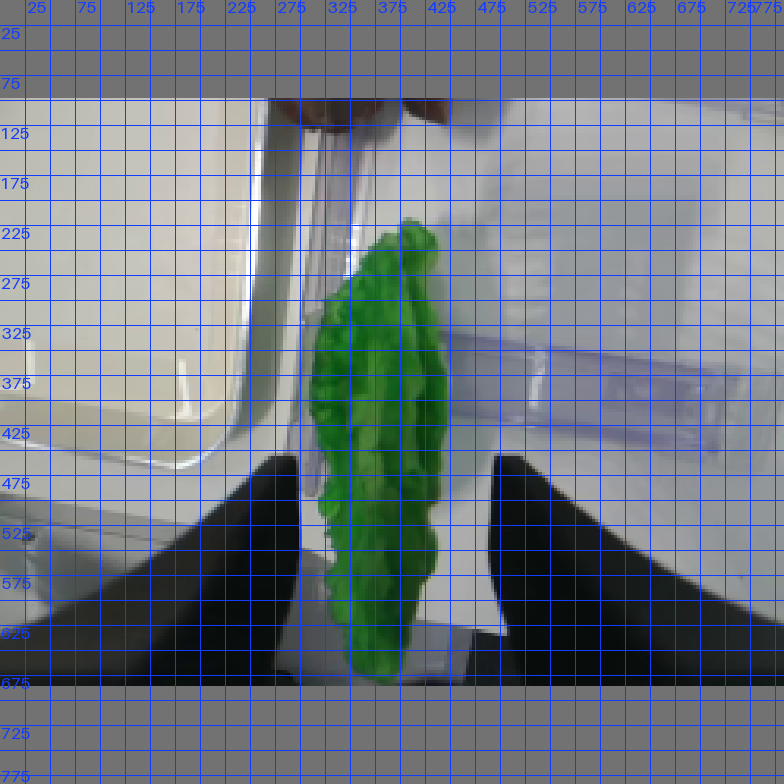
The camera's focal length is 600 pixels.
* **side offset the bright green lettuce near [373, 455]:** Left by 0.005 m
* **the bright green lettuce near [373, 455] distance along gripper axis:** 0.038 m
